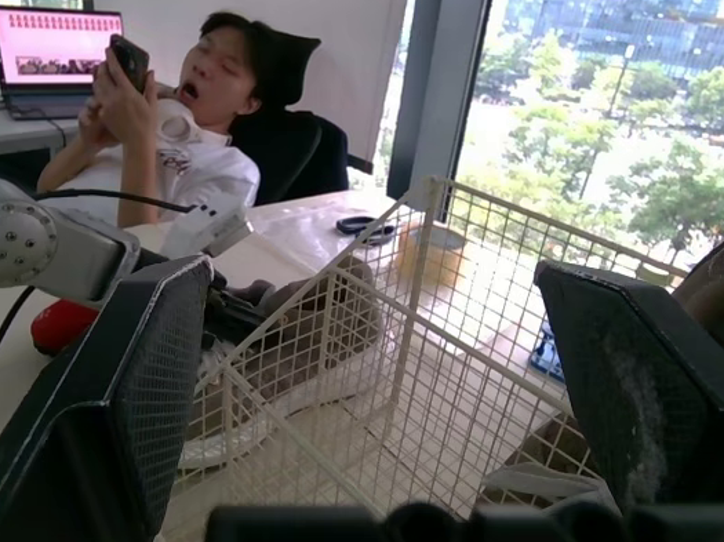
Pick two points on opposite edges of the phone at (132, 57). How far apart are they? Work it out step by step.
Physical span ≈ 8.0 cm
Edges: (119, 35), (146, 79)
Span in the image = sqrt((146 - 119)^2 + (79 - 35)^2) = 52 px
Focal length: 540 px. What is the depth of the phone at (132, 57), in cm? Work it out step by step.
Distance from the camera = focal length * physical span / span in the image = 540 * 8.0 / 52 = 83.1 cm
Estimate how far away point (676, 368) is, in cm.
6.3
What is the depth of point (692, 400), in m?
0.061
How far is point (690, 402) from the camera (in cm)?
6.1
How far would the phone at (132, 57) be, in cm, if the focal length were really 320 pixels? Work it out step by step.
Distance from the camera = focal length * physical span / span in the image = 320 * 8.0 / 52 = 49.2 cm
